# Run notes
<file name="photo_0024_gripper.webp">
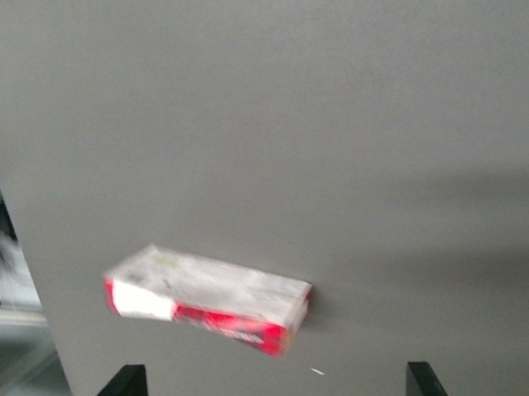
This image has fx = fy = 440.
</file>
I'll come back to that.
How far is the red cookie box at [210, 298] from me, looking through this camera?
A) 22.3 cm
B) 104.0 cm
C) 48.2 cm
C

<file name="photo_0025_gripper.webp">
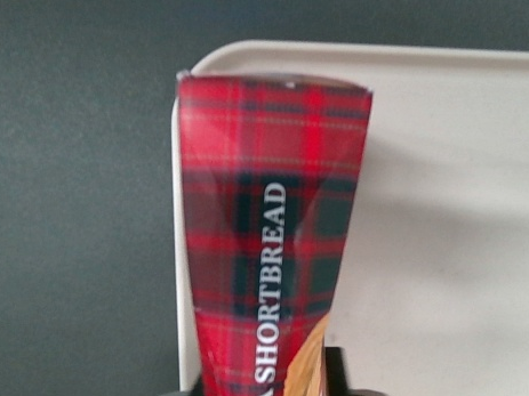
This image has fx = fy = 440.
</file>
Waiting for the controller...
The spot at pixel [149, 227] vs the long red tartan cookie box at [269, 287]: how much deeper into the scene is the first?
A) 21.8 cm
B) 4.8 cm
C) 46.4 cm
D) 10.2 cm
D

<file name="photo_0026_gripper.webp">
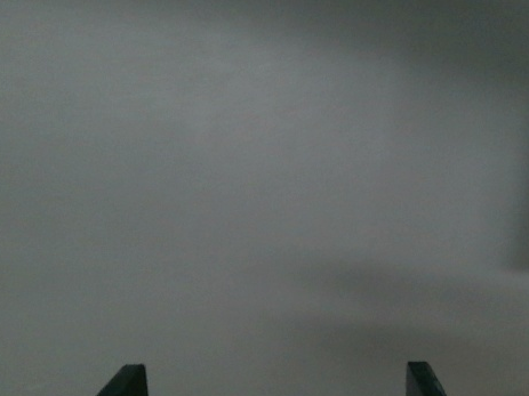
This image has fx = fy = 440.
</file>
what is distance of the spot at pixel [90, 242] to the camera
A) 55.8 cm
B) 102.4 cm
A

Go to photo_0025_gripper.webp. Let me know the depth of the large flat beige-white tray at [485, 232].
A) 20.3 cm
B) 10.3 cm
A

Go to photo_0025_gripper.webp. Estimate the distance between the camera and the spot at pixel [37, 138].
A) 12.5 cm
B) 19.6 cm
B

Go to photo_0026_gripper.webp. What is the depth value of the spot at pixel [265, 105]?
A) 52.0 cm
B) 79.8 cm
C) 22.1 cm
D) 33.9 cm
A

